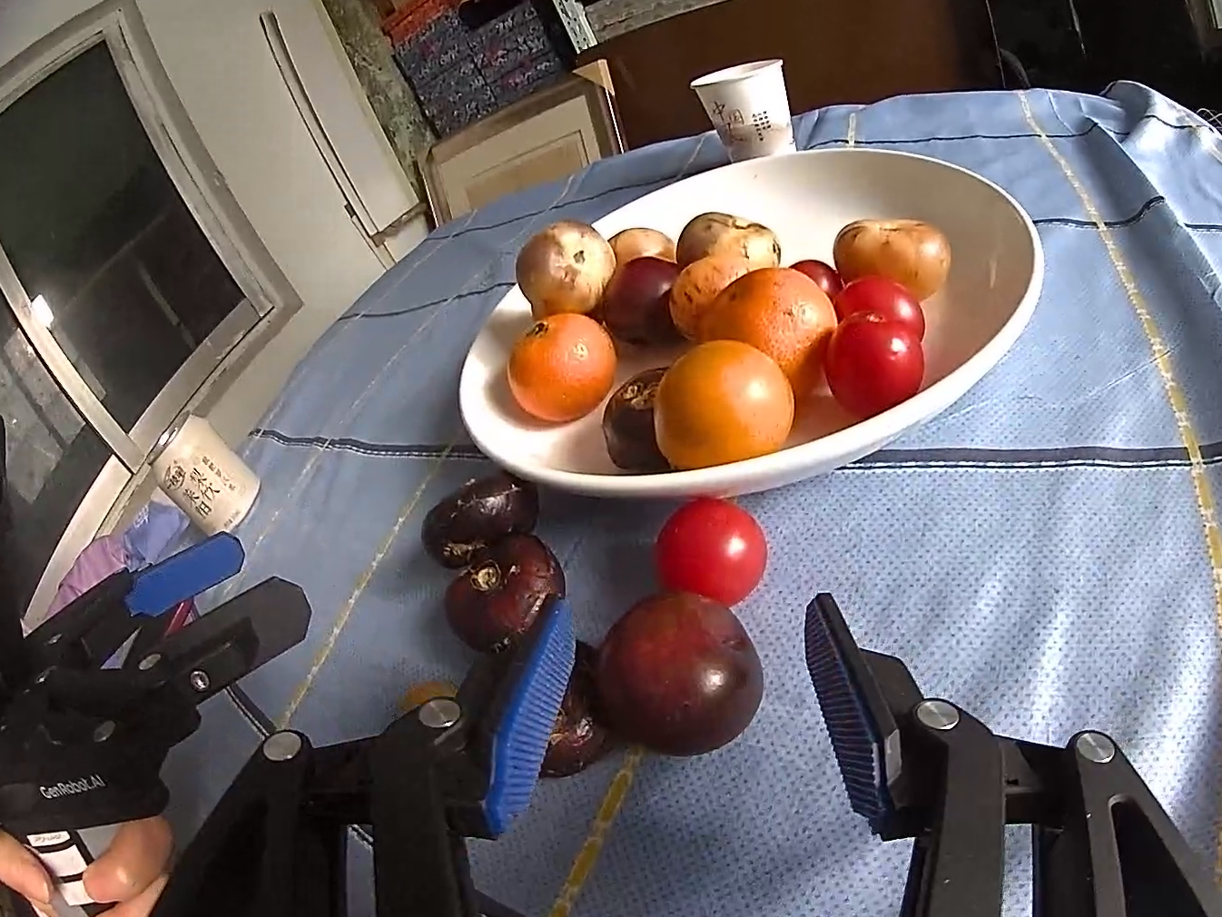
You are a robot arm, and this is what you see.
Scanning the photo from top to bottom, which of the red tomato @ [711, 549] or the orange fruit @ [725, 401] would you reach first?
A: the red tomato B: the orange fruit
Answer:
B
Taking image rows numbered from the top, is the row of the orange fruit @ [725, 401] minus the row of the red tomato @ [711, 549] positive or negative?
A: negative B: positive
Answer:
A
